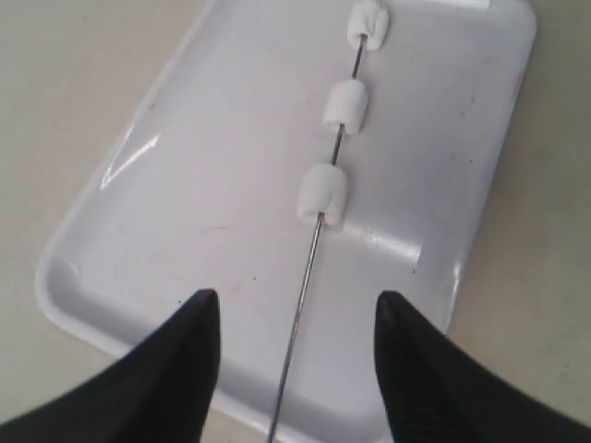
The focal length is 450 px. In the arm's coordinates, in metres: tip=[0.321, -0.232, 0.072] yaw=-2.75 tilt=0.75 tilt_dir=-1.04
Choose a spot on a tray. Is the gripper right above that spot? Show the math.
Tray: at (186, 209)
Spot straight below the gripper: (323, 347)
Error right in the picture ≈ -0.071 m
Error up in the picture ≈ 0.069 m
Picture right, in the arm's axes = (cos(yaw), sin(yaw)) = (cos(-2.75), sin(-2.75)) = (-0.924, -0.382)
Picture up, in the arm's axes = (-sin(yaw), cos(yaw)) = (0.382, -0.924)
Move = error right × picture right + error up × picture up = -0.071 × (-0.924, -0.382) + 0.069 × (0.382, -0.924) = (0.092, -0.037) m
Target = tip + move = (0.321, -0.232) + (0.092, -0.037) = (0.413, -0.269) m
Length of the move = √(0.092² + (-0.037)²) = 0.099 m
Lined up (within 0.02 m)? 0.099 ≥ 0.02, so no
